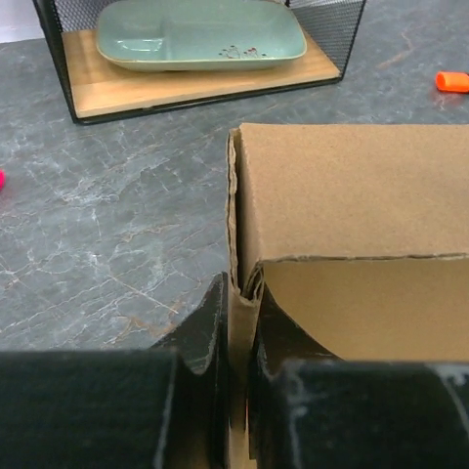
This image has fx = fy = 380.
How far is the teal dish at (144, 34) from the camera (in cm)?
40.2
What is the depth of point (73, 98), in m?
0.369
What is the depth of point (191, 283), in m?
0.279
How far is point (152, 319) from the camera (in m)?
0.260
